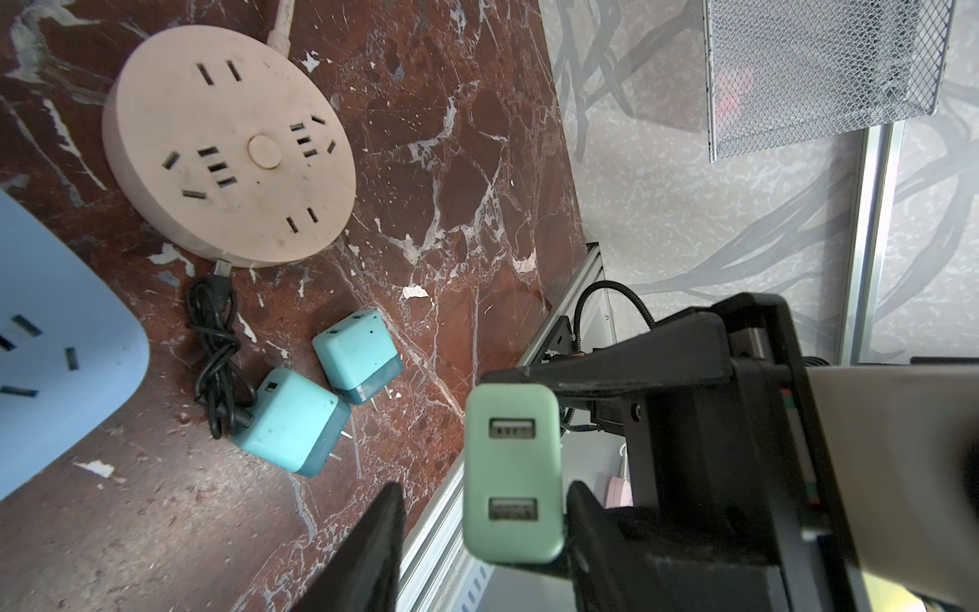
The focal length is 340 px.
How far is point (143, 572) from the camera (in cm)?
15.3
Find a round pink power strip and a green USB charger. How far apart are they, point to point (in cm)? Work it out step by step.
Round pink power strip: pixel (228, 144), depth: about 15.7 cm
Green USB charger: pixel (511, 472), depth: about 8.8 cm
Offset across the image: about 16.5 cm
Depth offset = 15.7 - 8.8 = 6.9 cm
Distance = sqrt(offset across the image^2 + depth offset^2) = sqrt(16.5^2 + 6.9^2) = 17.9 cm
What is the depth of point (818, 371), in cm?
11.0
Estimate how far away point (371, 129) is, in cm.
25.3
